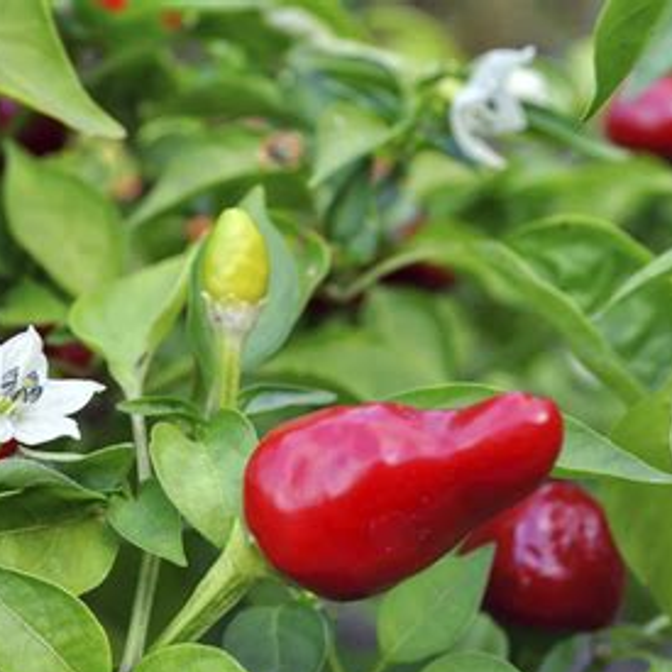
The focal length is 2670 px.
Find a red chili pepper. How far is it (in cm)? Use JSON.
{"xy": [392, 487], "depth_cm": 33.4}
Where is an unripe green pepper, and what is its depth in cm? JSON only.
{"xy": [235, 262], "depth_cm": 37.1}
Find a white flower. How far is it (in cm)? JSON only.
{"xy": [10, 387], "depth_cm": 35.6}
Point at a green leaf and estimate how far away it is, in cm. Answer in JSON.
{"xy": [665, 519], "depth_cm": 38.4}
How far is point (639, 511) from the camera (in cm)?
39.1
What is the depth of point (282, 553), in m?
0.339
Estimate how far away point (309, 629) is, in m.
0.371
